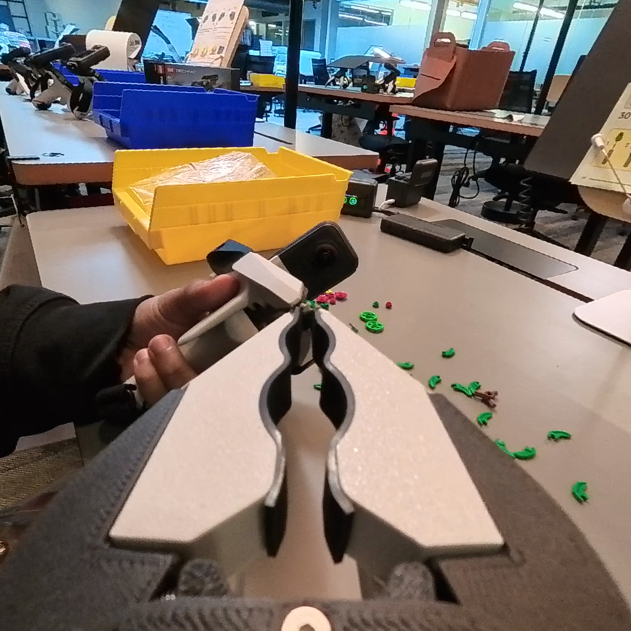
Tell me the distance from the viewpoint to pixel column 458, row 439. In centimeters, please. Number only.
8.1
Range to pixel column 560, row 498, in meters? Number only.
0.266
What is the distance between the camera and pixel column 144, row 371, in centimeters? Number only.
22.7
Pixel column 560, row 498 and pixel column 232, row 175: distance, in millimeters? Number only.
571
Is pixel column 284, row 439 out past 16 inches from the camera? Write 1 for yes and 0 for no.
0
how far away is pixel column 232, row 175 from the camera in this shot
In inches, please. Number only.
25.0
